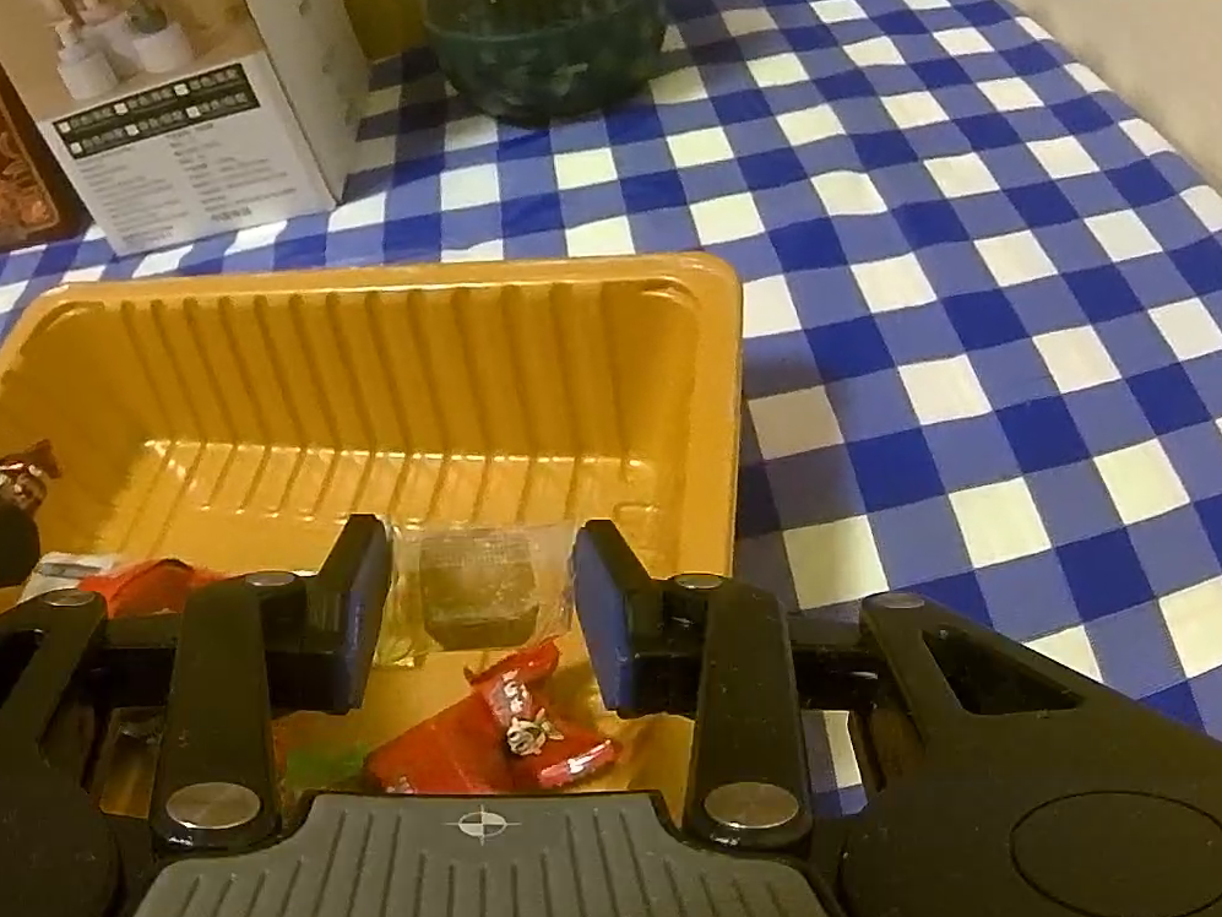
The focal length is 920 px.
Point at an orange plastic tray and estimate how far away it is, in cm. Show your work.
Position in the image: (221, 416)
Opposite edges: (327, 271), (327, 548)
Size in the image = 548 - 271 = 277 px
Physical size ~ 9.6 cm
Depth = focal length * physical size / size in the image = 920 * 9.6 / 277 = 31.9 cm
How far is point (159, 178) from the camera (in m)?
0.45
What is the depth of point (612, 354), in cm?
28.3
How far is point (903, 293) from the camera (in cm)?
32.4
